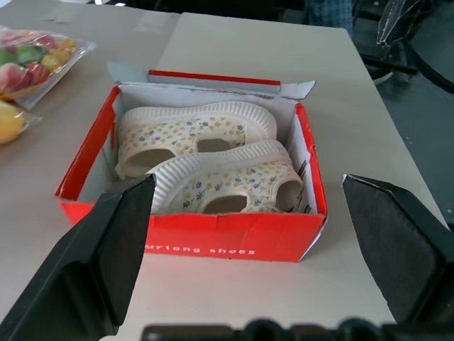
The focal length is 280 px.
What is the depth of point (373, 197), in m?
0.083
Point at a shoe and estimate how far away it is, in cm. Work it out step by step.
Location: (154, 135)
Opposite edges: (119, 147), (263, 107)
Size in the image = sqrt((263 - 119)^2 + (147 - 107)^2) = 149 px
Actual size: about 14.9 cm
Depth = focal length * actual size / size in the image = 280 * 14.9 / 149 = 28.0 cm
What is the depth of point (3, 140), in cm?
29.1
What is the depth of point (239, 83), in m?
0.318
